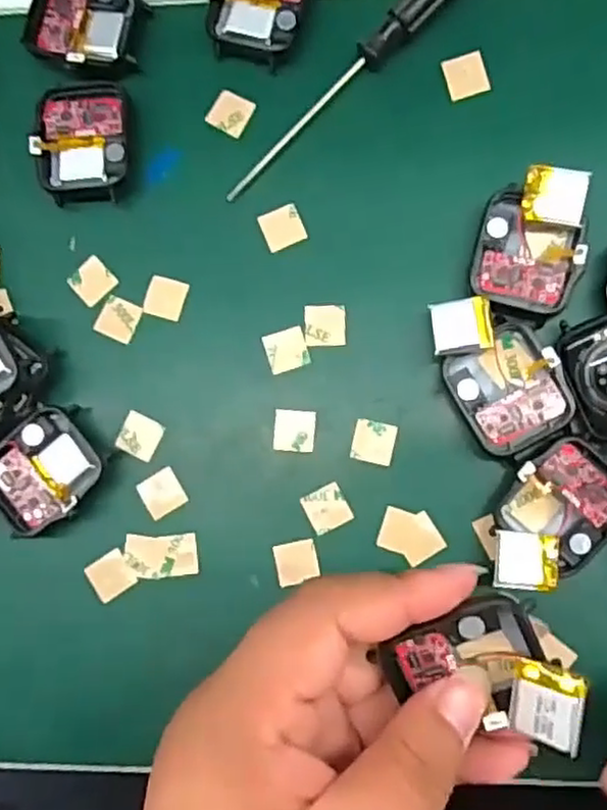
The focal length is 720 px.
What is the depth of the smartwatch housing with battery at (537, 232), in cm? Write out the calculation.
Endpoints: (538, 165), (538, 317)
True size ≈ 5.5 cm
Apparent size = 317 − 165 = 152 px
Depth = focal length × true size ÷ apparent size = 720 × 5.5 ÷ 152 = 26.1 cm
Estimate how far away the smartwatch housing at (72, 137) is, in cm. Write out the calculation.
Endpoints: (78, 85), (78, 201)
True size ≈ 4.6 cm
Apparent size = 201 − 85 = 116 px
Depth = focal length × true size ÷ apparent size = 720 × 4.6 ÷ 116 = 28.6 cm
